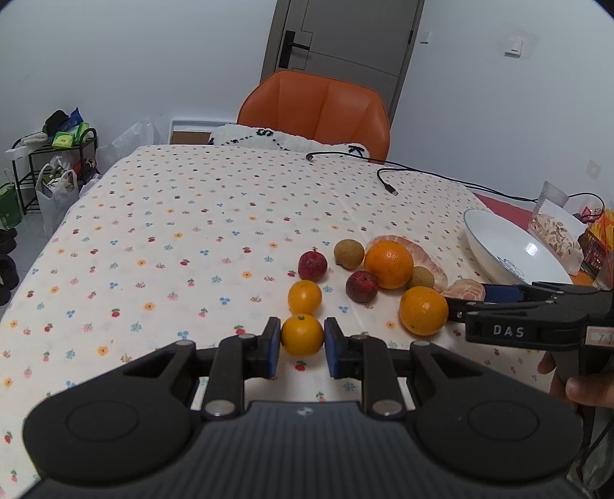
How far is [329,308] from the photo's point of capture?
8.45 inches

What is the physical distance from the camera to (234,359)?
0.09 meters

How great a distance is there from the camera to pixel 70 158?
1166 mm

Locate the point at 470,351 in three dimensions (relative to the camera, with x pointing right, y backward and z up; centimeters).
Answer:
(13.9, -20.0, -7.9)

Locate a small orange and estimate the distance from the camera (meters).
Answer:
[302,335], 0.144 meters

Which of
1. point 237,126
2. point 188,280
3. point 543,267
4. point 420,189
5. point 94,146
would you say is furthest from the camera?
point 94,146

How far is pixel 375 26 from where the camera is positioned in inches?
50.05

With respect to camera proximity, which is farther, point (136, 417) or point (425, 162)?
point (425, 162)

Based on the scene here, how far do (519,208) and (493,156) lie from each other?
1.433 ft

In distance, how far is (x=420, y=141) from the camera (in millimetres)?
1440

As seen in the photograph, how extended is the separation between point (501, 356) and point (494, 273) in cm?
10.7

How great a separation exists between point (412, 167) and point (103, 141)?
1.90 metres

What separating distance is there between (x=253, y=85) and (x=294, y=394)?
167.4 cm

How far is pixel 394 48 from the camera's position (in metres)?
1.38

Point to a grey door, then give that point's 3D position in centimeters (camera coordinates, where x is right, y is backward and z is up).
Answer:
(345, 42), at (24.4, -132.5, 126.1)

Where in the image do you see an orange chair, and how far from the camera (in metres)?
(319,111), 0.853 metres

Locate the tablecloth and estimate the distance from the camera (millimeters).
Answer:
(184, 230), 253 millimeters

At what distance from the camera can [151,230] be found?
24.4 cm

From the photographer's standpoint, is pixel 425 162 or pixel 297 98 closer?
pixel 297 98

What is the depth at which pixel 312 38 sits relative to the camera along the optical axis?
128.0 cm

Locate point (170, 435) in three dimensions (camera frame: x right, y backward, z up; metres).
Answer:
(-0.028, -0.046, -0.037)
